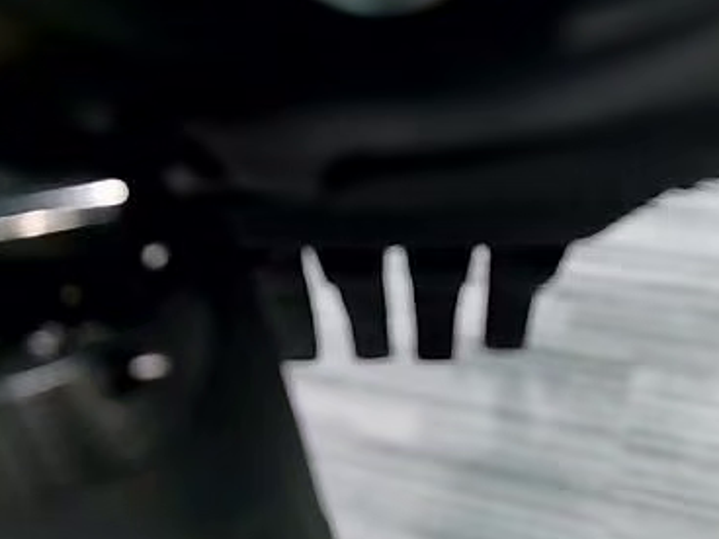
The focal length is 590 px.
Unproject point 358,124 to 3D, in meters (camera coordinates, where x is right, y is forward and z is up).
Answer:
(0.000, 0.053, 0.012)

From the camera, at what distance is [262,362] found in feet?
0.212

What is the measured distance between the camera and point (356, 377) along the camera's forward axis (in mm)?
637

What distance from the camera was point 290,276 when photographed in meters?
0.096

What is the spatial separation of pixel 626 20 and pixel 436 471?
571 millimetres

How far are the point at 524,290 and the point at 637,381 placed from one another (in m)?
0.489

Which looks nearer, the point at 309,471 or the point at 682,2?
the point at 682,2

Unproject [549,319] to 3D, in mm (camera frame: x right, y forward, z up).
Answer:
(192, 578, -50)

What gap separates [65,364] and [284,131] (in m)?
0.027

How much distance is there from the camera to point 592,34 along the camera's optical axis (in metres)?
0.049

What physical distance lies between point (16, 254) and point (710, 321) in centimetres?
58.8

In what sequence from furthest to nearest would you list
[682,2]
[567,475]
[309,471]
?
1. [567,475]
2. [309,471]
3. [682,2]

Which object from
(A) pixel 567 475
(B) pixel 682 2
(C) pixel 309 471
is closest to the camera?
(B) pixel 682 2

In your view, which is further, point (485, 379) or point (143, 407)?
point (485, 379)

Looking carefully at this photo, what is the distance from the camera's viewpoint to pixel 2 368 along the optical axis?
0.054 meters

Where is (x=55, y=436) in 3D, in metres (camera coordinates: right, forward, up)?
(-0.027, 0.055, -0.015)

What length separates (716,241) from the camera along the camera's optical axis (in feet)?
1.783

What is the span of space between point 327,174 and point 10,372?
3.2cm

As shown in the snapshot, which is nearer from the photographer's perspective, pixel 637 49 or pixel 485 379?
pixel 637 49

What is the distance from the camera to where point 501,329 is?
0.123 m

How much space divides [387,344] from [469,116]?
0.079 meters

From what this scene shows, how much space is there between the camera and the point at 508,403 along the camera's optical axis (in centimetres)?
56.6

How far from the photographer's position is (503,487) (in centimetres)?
54.1
